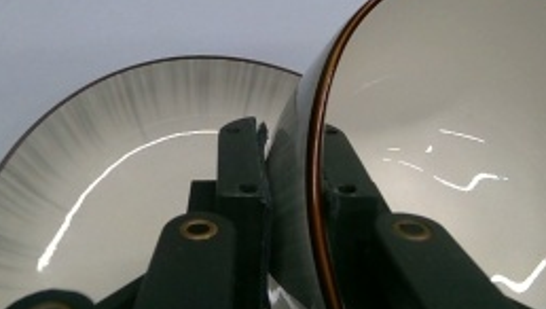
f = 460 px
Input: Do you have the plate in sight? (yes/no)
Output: Yes
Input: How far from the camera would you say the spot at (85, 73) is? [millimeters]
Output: 226
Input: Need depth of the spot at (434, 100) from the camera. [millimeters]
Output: 129
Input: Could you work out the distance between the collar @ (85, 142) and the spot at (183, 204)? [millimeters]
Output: Not visible
